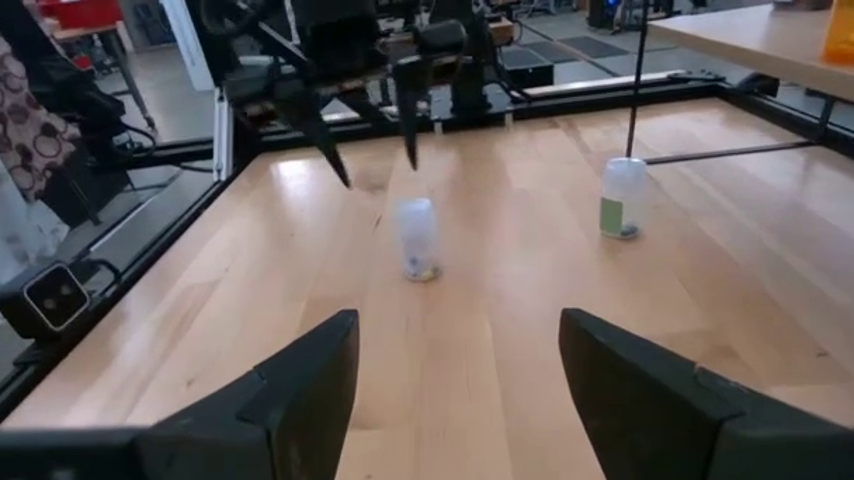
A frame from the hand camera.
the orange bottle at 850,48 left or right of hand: right
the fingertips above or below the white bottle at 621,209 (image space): below
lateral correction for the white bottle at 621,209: right
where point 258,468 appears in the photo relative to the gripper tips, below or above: below
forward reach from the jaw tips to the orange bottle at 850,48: 15.9 cm
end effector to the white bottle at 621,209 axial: 26.5 cm
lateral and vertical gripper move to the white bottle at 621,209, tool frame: 15.1 cm right / 4.2 cm down
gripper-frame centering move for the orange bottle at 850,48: 20.9 cm right / 7.3 cm up
